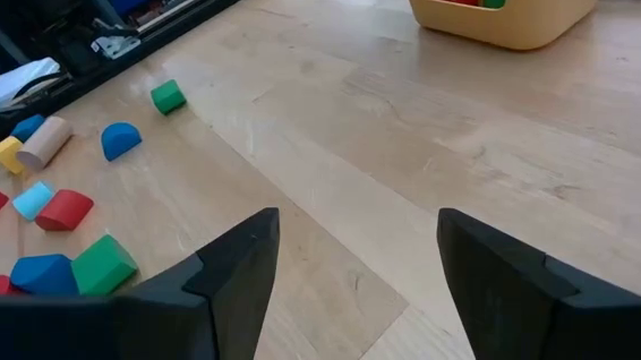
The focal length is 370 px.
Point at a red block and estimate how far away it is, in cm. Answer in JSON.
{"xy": [61, 216], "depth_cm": 30.4}
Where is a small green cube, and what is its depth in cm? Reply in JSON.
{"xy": [103, 265], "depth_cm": 23.5}
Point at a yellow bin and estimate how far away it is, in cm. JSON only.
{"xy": [546, 7], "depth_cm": 25.2}
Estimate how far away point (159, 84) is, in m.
0.48
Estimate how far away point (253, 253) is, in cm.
8.0
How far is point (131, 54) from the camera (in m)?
0.56
